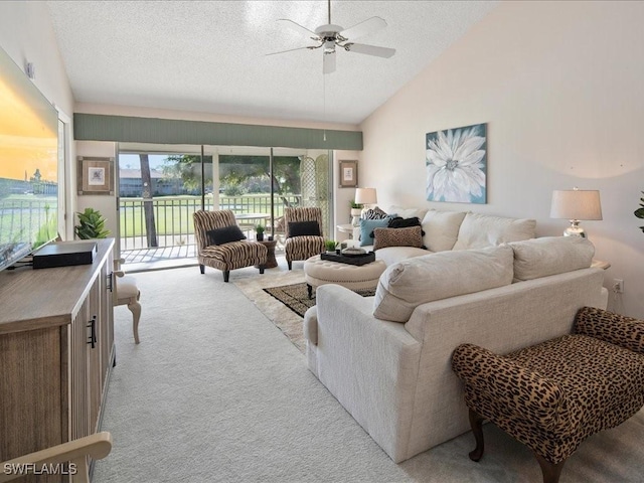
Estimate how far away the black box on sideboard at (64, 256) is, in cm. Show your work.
Edge pixels: (32, 257), (96, 251)
Physical span ≈ 30.7 cm
Span in the image = sqrt((96 - 32)^2 + (257 - 251)^2) = 64 px
Focal length ≈ 390 px
Distance = focal length * physical span / span in the image = 390 * 30.7 / 64 = 187.1 cm
